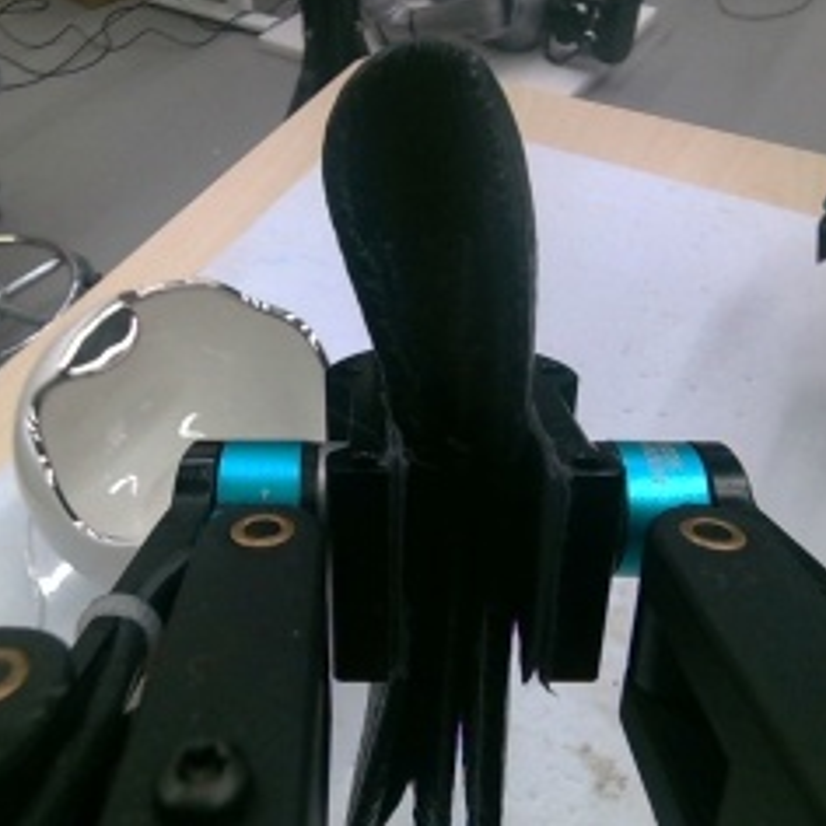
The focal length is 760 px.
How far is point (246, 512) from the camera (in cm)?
8.0
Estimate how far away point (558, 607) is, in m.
0.08
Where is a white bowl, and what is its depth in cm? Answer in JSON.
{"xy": [162, 407], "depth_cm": 35.3}
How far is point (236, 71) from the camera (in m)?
2.01
